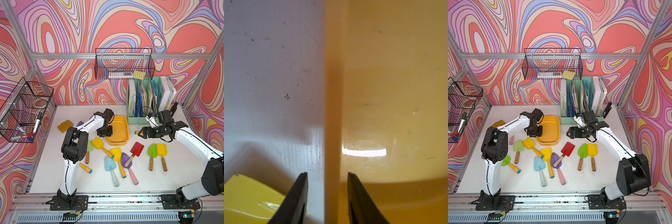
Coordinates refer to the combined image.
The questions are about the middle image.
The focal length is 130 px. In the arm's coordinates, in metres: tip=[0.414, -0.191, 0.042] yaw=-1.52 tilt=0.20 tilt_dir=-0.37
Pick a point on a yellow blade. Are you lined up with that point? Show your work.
Yellow blade: pixel (240, 198)
Where the gripper would land: (324, 158)
Gap right in the image ≈ -0.079 m
Gap up in the image ≈ -0.029 m
Image right, in the arm's axes = (cos(yaw), sin(yaw)) = (cos(-1.52), sin(-1.52)) = (0.051, -0.999)
Image up, in the arm's axes = (-sin(yaw), cos(yaw)) = (0.999, 0.051)
Move = gap right * image right + gap up * image up = -0.079 * (0.051, -0.999) + (-0.029) * (0.999, 0.051) = (-0.033, 0.077) m
New position = tip + move = (0.414, -0.191) + (-0.033, 0.077) = (0.381, -0.114) m
Distance to move = sqrt((-0.033)^2 + 0.077^2) = 0.084 m
Lined up (within 0.02 m)? 0.084 >= 0.02, so no
